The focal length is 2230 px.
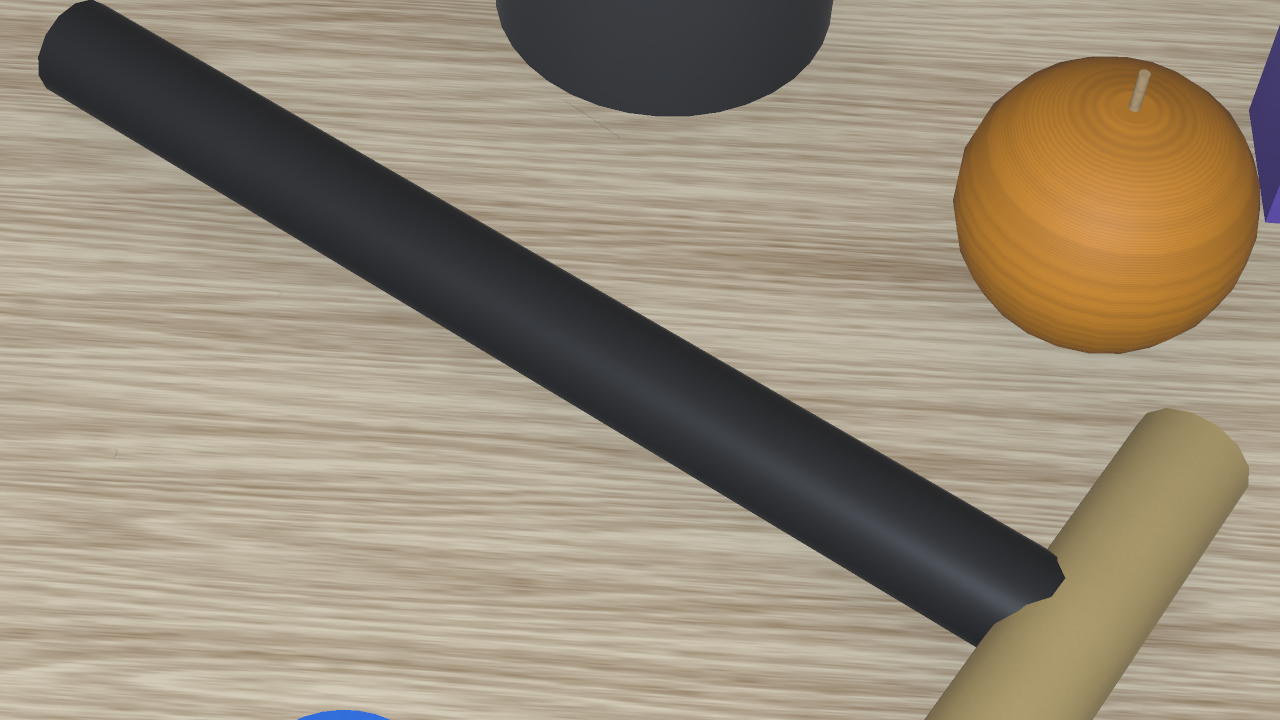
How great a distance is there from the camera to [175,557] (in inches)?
18.58

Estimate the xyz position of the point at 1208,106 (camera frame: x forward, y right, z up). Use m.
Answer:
(0.486, 0.124, 0.055)

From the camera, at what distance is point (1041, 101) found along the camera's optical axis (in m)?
0.485

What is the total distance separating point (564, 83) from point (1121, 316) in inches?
6.19

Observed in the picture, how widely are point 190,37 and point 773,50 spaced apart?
5.83 inches

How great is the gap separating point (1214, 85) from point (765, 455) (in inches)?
7.26

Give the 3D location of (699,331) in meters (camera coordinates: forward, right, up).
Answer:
(0.515, 0.014, 0.007)

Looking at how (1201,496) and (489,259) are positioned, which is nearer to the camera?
(1201,496)

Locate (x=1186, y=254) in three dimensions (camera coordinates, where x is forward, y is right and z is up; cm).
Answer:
(47.4, 11.6, 2.2)

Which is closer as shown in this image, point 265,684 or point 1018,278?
point 265,684

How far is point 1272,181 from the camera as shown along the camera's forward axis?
53.9cm

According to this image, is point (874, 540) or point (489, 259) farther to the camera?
point (489, 259)

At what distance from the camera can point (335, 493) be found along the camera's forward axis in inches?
19.04

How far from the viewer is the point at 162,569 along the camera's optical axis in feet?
1.542

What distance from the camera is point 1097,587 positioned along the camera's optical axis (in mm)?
445

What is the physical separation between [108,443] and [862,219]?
0.185m

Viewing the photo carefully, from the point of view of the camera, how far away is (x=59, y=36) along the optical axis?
0.533 meters

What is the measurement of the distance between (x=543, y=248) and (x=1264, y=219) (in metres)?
0.176

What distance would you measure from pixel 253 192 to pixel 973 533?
18.4cm

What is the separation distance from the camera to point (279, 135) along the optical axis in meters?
0.513

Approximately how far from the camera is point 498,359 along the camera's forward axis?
0.498 meters
